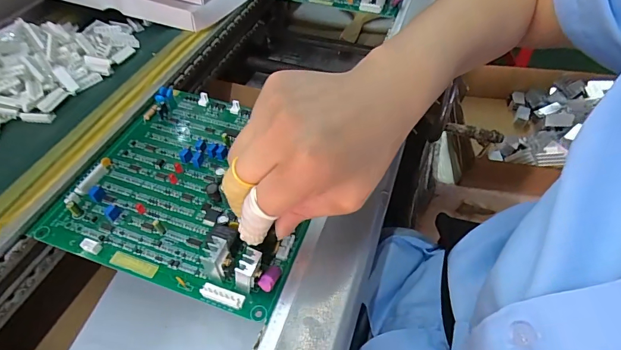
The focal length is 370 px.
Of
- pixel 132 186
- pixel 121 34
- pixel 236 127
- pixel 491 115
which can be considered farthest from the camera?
pixel 491 115

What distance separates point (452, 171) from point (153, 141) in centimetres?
46.3

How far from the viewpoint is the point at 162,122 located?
0.340 metres

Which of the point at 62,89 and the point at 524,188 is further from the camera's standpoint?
the point at 524,188

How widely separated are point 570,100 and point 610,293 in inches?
25.80

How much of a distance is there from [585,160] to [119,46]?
423mm

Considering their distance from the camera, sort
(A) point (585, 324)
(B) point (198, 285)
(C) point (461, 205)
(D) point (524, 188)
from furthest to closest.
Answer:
(C) point (461, 205)
(D) point (524, 188)
(B) point (198, 285)
(A) point (585, 324)

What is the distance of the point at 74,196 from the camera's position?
28.2 centimetres

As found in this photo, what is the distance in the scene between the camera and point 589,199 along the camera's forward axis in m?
0.164

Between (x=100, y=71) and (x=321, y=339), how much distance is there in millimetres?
331

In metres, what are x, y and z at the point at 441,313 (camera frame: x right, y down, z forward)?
(0.107, 0.113, 0.305)

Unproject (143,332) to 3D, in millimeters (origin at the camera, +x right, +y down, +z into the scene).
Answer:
(-139, 130, 310)

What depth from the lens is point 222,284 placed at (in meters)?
0.241

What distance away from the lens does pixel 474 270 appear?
29.5 cm

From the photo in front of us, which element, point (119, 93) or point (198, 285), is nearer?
point (198, 285)

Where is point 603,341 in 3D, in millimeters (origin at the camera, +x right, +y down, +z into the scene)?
(104, 59, 133)

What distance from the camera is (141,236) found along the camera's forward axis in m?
0.265

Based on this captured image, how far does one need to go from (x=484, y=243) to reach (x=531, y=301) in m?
0.165

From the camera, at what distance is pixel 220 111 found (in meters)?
0.351

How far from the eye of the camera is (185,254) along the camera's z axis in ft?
0.840

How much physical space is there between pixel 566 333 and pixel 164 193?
0.261 metres

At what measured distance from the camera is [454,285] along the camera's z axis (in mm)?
297

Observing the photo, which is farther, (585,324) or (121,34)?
(121,34)
